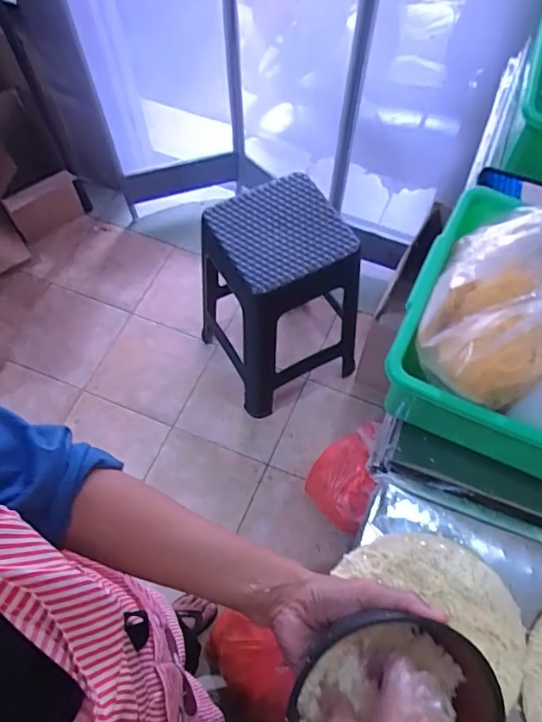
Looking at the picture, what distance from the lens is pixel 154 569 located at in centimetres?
35.1

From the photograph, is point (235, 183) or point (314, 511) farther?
point (235, 183)

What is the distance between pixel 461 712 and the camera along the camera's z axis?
0.298 meters

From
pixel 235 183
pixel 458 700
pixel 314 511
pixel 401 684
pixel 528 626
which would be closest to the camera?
pixel 401 684

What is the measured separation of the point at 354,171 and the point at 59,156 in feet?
3.516

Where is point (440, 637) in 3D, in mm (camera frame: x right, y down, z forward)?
(126, 208, 317)

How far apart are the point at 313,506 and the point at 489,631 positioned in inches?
33.07

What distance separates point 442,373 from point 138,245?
4.793 feet

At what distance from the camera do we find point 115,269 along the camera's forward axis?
1722 mm

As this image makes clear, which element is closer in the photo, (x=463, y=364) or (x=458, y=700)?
(x=458, y=700)

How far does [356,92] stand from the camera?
1561 millimetres

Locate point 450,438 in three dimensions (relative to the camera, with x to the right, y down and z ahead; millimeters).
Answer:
(228, 111, 600)

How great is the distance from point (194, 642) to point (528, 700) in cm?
87.7

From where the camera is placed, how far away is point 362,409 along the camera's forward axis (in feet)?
4.704

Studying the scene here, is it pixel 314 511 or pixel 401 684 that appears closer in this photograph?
pixel 401 684

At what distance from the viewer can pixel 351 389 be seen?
4.916 feet

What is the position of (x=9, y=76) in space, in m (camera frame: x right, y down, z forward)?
(-0.804, -0.819, 1.763)

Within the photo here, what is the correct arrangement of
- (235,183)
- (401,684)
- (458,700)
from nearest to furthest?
(401,684)
(458,700)
(235,183)

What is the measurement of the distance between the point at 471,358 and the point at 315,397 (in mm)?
991

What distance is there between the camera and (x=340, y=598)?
13.30 inches

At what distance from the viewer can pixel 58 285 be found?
5.613ft

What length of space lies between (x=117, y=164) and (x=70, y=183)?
0.166 m

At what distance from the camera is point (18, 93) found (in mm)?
1828
